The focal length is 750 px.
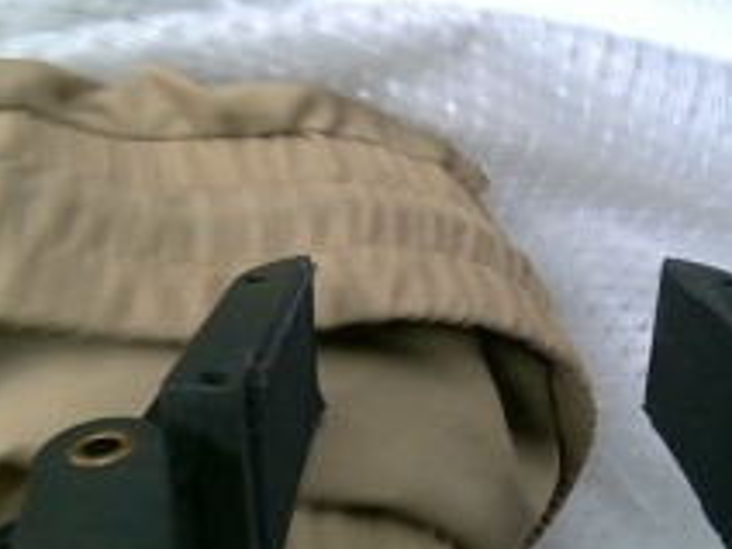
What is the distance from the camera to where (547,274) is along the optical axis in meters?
0.253

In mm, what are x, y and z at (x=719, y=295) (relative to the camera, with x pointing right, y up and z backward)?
(43, -3, -89)

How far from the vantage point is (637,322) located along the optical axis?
234mm

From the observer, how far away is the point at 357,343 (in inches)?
5.55

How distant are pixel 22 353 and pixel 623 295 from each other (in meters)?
0.183

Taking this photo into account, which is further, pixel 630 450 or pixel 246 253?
pixel 630 450

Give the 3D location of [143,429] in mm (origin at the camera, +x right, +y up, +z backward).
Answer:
(-20, -14, -71)

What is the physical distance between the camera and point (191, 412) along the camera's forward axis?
0.239 feet

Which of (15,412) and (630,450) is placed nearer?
(15,412)

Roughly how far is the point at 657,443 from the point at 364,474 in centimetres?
13.4

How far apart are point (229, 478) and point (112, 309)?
0.057 m

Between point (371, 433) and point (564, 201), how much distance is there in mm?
169

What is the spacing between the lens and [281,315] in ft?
0.292

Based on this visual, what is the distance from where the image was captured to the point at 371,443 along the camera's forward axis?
118 millimetres

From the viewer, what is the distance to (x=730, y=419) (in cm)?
8.1

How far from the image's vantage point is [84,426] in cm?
7.2

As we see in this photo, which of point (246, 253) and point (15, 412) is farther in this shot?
point (246, 253)

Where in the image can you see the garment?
(36, 188)
